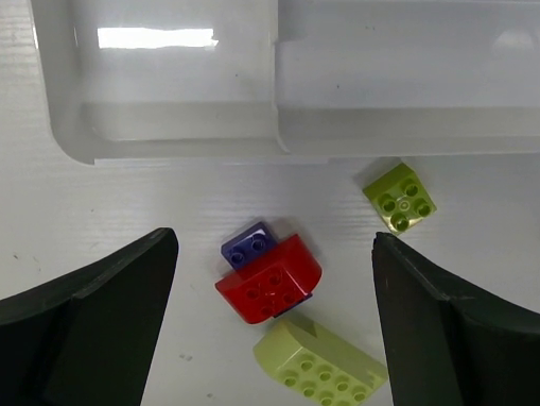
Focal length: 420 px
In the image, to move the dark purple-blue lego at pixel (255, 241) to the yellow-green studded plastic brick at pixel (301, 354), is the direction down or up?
Down.

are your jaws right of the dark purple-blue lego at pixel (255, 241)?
Yes.

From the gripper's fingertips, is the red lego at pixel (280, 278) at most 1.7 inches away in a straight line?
No.

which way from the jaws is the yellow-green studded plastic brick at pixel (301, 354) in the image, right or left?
Right.

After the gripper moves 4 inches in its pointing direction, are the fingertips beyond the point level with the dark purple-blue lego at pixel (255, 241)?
Yes.

